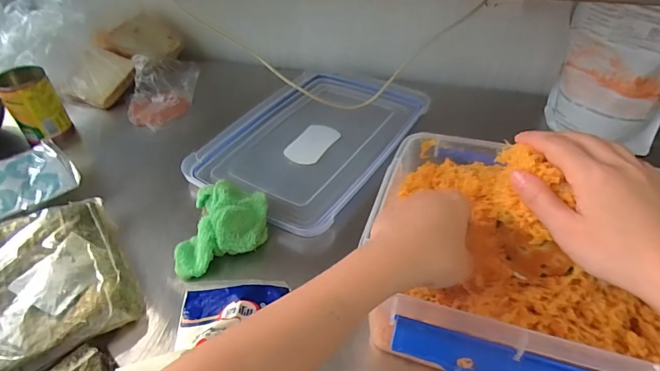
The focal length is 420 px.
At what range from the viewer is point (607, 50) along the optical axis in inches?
22.48

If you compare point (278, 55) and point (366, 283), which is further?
point (278, 55)

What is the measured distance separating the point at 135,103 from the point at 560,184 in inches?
27.83

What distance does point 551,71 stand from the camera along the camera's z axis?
0.755 m

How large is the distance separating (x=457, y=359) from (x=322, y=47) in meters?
0.673

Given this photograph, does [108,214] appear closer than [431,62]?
Yes

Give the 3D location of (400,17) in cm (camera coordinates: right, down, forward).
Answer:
(12.8, -30.5, 76.5)

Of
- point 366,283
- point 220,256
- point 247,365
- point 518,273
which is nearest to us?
point 247,365

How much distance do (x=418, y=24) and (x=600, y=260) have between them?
1.961ft

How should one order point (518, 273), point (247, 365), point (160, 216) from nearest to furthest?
point (247, 365)
point (518, 273)
point (160, 216)

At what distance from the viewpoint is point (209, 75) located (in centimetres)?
94.6

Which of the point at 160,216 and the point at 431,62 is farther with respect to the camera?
the point at 431,62

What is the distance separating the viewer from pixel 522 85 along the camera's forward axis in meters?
0.793

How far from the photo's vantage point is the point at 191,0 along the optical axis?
2.492 ft

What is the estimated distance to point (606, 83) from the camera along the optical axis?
1.921 feet

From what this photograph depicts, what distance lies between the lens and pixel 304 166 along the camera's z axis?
63.2 cm

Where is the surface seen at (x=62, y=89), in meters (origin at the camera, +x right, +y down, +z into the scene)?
(-0.511, -0.184, 0.801)

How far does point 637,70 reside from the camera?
21.74 inches

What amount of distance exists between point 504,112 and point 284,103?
0.432 metres

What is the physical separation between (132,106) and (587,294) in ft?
2.435

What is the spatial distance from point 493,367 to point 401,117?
473 mm

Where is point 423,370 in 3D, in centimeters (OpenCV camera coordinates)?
(8.8, 17.4, 39.6)

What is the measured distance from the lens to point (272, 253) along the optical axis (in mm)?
531
